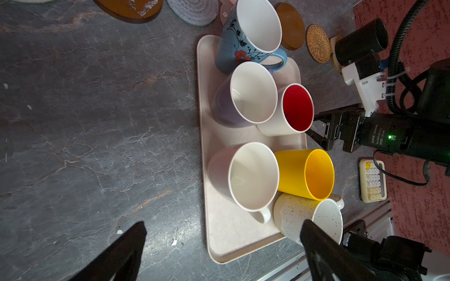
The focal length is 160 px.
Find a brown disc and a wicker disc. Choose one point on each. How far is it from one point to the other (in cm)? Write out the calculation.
Brown disc: pixel (293, 26), depth ~ 40.7 cm
Wicker disc: pixel (317, 42), depth ~ 46.2 cm
Gap across the image ~ 9.7 cm
Depth gap = 46.2 - 40.7 = 5.5 cm
Distance = sqrt(gap across the image**2 + depth gap**2) = sqrt(9.7**2 + 5.5**2) = 11.2 cm
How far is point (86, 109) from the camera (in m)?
0.213
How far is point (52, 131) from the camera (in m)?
0.196
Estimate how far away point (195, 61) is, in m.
0.290
